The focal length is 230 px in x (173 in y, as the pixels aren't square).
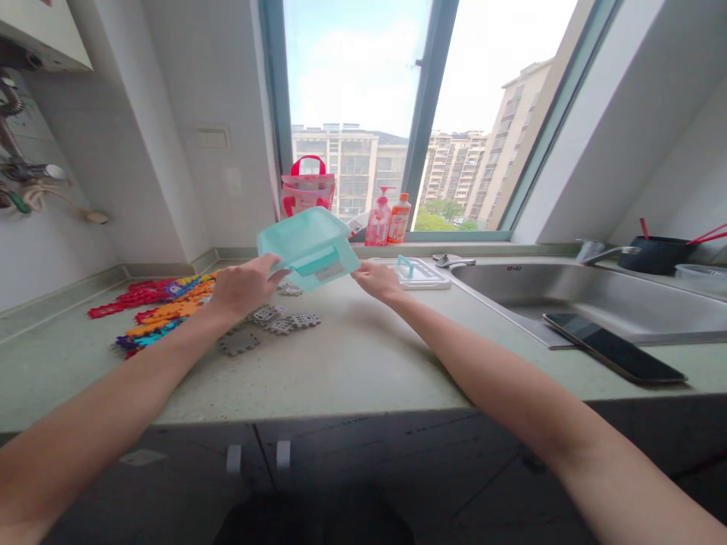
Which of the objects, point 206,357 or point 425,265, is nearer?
point 206,357

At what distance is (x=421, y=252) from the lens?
85.5 cm

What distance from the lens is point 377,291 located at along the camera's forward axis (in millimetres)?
424

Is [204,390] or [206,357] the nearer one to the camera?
[204,390]

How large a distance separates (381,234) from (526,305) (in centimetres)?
57.6

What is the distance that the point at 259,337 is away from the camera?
36.5 centimetres

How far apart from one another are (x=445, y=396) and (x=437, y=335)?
92mm

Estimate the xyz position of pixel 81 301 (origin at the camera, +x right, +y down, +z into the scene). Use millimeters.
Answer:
(-602, 83, 412)

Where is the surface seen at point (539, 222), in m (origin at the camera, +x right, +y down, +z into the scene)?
(0.610, -0.236, 0.932)

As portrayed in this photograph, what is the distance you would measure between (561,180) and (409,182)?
1.539ft

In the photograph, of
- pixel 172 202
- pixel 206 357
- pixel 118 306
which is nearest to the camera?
pixel 206 357

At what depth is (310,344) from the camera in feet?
1.200

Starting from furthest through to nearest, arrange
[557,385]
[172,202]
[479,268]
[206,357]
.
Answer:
[479,268], [172,202], [206,357], [557,385]

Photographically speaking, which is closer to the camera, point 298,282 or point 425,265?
point 298,282

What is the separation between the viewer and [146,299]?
43.9 cm

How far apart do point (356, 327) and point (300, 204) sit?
0.455 m

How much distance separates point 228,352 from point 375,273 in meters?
0.303

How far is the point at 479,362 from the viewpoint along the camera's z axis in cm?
28.1

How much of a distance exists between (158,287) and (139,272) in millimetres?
158

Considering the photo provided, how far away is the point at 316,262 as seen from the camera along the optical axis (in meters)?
0.399

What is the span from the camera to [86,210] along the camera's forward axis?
41.2cm

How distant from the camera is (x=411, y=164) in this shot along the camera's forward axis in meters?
0.810

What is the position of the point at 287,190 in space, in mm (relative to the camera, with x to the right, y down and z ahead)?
(-217, -307, 631)
